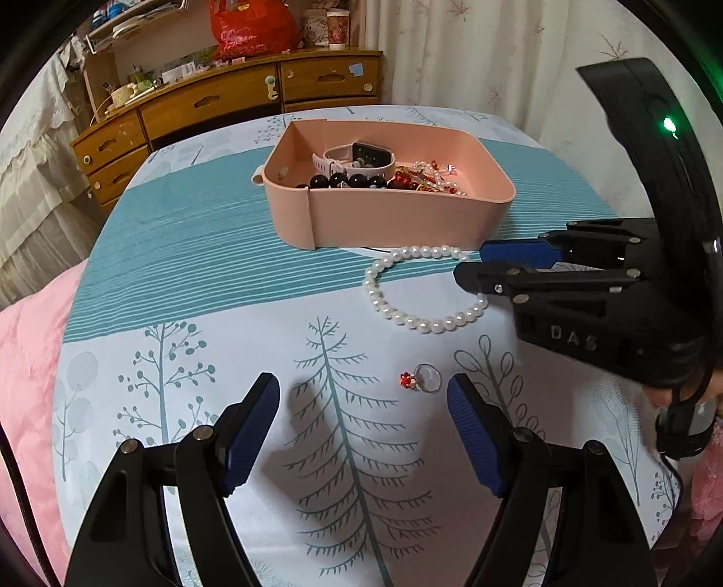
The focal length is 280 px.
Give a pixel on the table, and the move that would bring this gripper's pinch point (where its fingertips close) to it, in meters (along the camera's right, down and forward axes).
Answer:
(190,316), offset (-0.108, -0.028, 0.023)

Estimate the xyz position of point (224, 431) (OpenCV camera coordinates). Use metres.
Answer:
(-0.042, 0.039, 0.073)

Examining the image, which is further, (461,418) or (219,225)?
(219,225)

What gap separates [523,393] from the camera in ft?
0.432

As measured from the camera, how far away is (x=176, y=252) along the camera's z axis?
0.184 meters

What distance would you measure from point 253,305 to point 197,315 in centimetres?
3.9

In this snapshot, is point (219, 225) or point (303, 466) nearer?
point (303, 466)

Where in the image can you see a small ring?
[422, 378]

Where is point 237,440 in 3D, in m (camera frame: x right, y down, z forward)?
(-0.037, 0.041, 0.071)

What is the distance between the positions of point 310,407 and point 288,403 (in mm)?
12

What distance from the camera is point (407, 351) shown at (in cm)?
14.6

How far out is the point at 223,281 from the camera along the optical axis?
16.9 cm

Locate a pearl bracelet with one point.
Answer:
[420, 289]

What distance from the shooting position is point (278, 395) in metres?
0.115

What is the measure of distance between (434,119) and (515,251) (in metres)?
0.324

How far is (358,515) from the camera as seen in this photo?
0.100m

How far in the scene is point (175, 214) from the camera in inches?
8.37

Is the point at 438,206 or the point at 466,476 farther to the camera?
the point at 438,206

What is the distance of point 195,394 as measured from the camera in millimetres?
127

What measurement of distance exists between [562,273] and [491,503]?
0.371ft

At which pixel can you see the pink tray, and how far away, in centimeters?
(398, 221), 16.7 centimeters
